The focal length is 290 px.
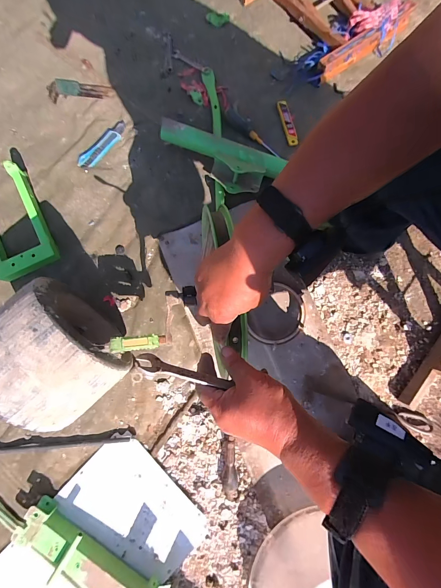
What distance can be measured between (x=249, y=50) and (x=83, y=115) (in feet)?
1.60

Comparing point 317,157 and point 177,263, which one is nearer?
point 317,157

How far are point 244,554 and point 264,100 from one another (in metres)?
1.08

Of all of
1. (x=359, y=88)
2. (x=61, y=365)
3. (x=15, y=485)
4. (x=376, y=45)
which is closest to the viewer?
(x=359, y=88)

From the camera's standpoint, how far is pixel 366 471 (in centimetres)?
24.2

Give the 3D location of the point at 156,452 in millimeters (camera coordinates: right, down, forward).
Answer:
(-145, 359, 653)

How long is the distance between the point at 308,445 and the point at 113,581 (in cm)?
59.8

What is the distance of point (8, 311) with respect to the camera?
466mm

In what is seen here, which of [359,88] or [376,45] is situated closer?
[359,88]

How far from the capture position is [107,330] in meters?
0.64

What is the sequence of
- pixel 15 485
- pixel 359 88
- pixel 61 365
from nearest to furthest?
pixel 359 88 < pixel 61 365 < pixel 15 485

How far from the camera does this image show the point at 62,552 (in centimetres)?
56.6

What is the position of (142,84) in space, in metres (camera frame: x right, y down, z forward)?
(-0.213, -0.571, 0.786)

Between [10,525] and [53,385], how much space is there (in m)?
0.40

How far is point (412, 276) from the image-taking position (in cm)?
71.0

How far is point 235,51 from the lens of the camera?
77.8 cm

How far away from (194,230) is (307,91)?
1.576ft

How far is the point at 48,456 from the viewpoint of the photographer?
641 mm

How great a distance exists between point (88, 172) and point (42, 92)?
0.28 m

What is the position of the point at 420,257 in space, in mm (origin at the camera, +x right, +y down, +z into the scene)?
(505, -93, 724)

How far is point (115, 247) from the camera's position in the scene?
0.73 metres

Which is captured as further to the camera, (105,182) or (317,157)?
(105,182)

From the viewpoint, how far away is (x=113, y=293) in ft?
2.31
